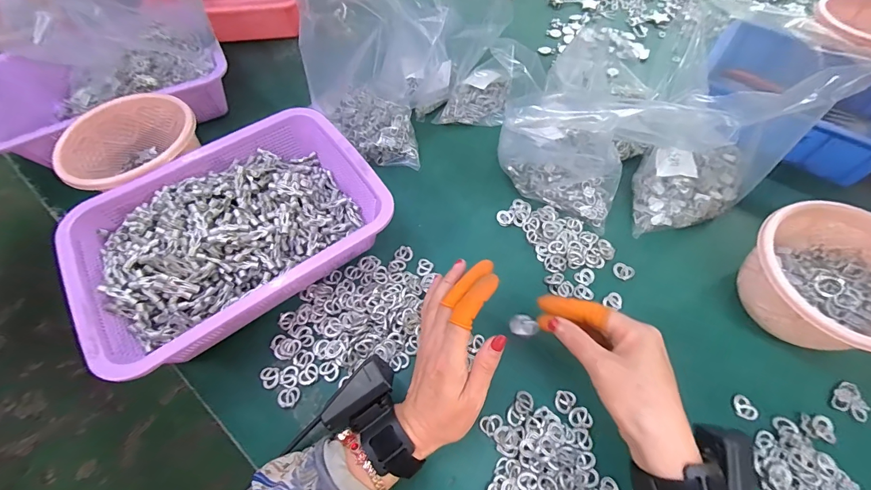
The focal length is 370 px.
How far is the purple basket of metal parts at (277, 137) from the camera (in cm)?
41.0
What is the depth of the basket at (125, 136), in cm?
45.1
